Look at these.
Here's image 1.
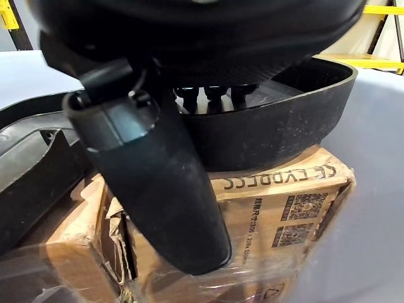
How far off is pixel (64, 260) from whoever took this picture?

About 10.7 centimetres

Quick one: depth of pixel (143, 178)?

About 6.4 centimetres

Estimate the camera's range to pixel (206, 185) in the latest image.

About 7.9 centimetres

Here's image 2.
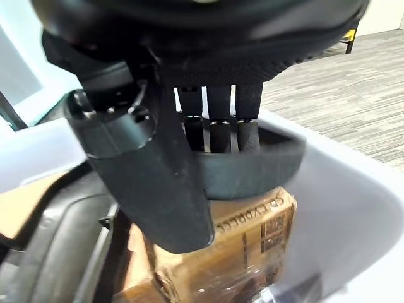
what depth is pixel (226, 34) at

About 5.1 centimetres

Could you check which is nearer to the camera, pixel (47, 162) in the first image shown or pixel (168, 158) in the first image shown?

Pixel (168, 158) in the first image shown

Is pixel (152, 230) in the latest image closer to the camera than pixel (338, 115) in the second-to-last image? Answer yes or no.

Yes

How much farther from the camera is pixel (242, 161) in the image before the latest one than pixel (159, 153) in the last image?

3.1 centimetres

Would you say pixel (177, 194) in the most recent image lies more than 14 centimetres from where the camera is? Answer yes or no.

No

